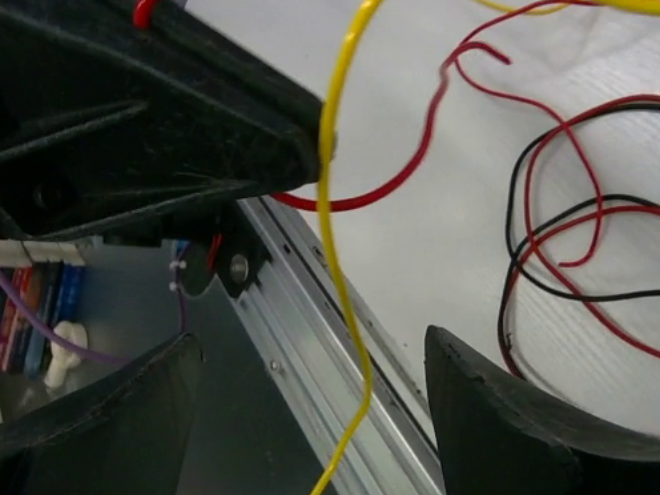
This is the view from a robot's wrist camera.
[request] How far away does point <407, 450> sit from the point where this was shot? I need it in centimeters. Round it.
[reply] Around 38 cm.
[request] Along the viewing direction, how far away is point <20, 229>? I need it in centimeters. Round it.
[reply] Around 13 cm.
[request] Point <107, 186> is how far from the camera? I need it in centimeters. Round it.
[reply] Around 13 cm.
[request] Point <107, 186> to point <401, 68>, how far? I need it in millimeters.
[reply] Around 320 mm.
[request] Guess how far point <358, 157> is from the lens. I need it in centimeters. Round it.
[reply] Around 43 cm.
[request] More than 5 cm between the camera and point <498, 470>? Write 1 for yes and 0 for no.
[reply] 1
